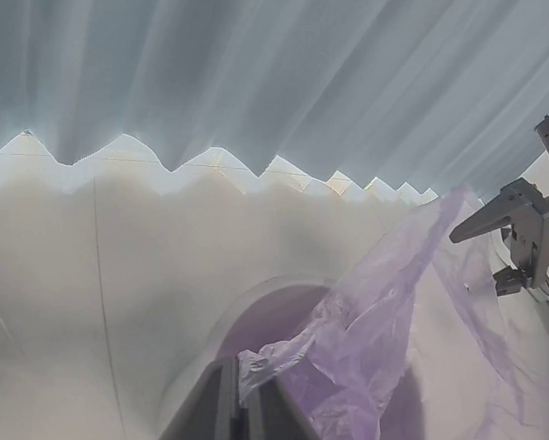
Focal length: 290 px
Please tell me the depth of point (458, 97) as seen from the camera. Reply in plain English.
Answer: Along the camera's viewing axis, point (458, 97) is 76.8cm out.
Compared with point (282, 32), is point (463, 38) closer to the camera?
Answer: no
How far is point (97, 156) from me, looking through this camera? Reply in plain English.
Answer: Point (97, 156) appears at a camera distance of 50.5cm.
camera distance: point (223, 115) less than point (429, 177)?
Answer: yes
